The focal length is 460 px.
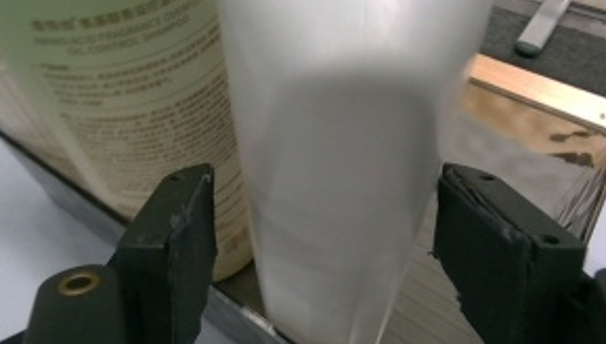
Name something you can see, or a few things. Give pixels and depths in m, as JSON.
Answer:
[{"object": "green bottle", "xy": [126, 55], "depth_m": 0.117}]

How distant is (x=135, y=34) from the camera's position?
113 millimetres

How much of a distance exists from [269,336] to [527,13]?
4.963ft

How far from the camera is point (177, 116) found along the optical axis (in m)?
0.139

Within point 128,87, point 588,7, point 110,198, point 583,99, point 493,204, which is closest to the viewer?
point 493,204

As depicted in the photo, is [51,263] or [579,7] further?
[579,7]

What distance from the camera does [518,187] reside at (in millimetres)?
249

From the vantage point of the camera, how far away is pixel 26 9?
0.103 meters

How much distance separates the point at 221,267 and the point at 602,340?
0.183 m

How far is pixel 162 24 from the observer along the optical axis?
0.378 feet

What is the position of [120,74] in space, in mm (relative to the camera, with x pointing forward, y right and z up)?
(121, -49, 26)

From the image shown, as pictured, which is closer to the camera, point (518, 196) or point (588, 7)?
point (518, 196)

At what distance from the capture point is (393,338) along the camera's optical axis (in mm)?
222

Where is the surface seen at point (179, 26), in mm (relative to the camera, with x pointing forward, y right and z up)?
(118, -33, 38)

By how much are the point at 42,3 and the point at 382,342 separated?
0.196 meters

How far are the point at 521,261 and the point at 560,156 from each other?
6.74 inches

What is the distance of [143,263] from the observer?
0.070m

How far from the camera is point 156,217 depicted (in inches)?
3.10
